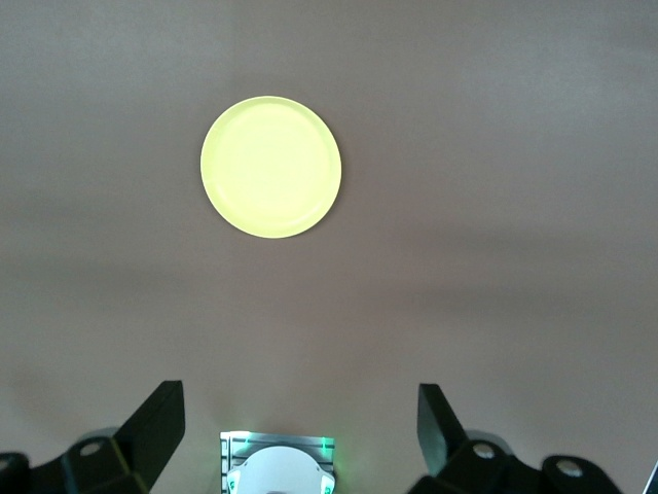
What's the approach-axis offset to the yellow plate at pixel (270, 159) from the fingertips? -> about 15.3 in
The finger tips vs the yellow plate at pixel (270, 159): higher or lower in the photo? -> lower
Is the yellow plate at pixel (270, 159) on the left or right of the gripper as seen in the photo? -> left
